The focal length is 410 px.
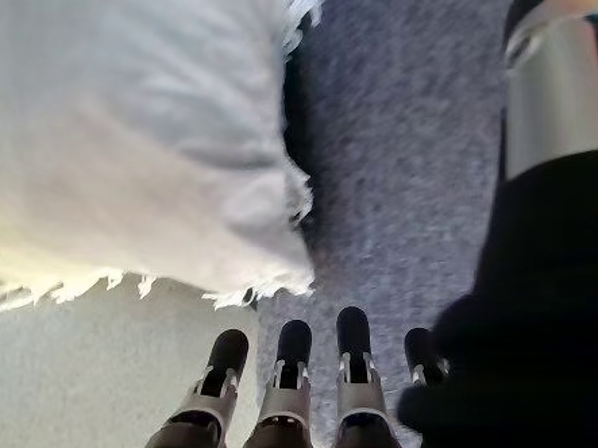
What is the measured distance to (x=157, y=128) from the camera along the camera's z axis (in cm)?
26.4

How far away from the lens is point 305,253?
11.38 inches

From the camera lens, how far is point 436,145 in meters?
0.317

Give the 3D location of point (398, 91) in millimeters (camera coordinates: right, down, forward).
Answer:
(74, -98, 303)

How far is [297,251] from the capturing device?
0.283 m

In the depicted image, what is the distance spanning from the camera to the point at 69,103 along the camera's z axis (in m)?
0.279

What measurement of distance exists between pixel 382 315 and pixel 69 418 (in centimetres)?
41.8

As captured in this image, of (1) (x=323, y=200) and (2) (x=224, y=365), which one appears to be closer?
(2) (x=224, y=365)

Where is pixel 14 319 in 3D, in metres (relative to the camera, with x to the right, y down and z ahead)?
(-0.310, 0.104, 0.469)

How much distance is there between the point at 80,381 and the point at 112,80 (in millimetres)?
389

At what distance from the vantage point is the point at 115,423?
20.60 inches

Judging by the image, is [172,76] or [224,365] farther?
[172,76]

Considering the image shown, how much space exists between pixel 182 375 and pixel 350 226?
15.89 inches

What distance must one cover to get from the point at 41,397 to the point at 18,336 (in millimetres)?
74

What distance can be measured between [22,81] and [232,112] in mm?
150

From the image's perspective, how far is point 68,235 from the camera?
32.2cm

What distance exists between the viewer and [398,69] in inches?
11.98

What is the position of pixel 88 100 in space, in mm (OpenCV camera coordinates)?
(-133, -78, 273)

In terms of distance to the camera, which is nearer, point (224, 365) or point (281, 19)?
point (224, 365)

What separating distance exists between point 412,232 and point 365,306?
6.7 centimetres

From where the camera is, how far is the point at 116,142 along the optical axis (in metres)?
0.268
